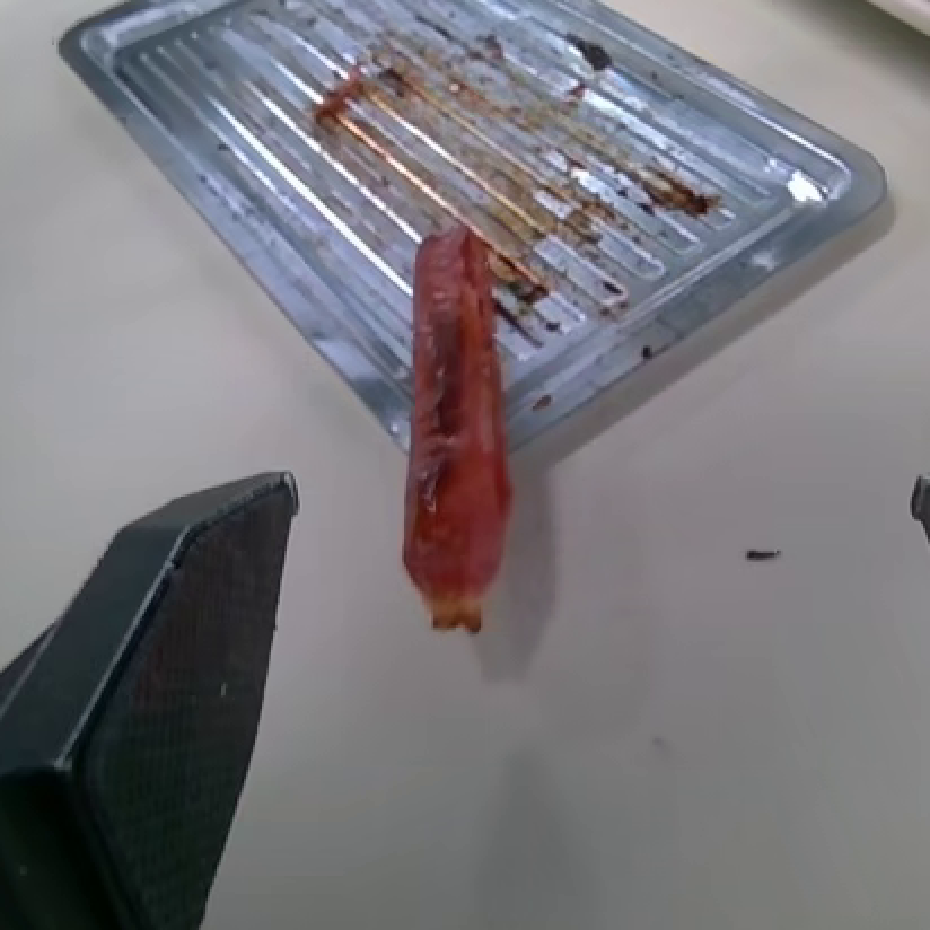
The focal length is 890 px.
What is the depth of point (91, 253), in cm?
24.1
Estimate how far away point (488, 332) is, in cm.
18.8
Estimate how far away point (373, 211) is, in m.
0.242
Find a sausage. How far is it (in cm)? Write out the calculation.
Position in the image: (454, 432)
Endpoints: (412, 426), (504, 430)
Apparent size = √((504 - 412)² + (430 - 426)²) = 92 px
Actual size ≈ 1.8 cm
Depth = focal length × actual size / apparent size = 890 × 1.8 / 92 = 17.4 cm
